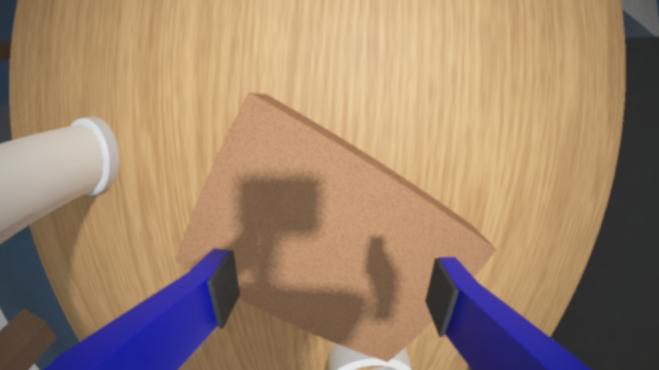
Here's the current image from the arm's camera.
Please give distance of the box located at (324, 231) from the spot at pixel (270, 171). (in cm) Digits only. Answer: 6
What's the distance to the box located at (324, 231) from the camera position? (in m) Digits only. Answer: 0.21
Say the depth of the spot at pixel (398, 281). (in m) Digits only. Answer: 0.22
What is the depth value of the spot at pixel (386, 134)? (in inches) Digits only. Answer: 10
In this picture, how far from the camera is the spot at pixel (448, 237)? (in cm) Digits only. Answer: 21
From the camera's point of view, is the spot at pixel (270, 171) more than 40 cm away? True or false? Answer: false
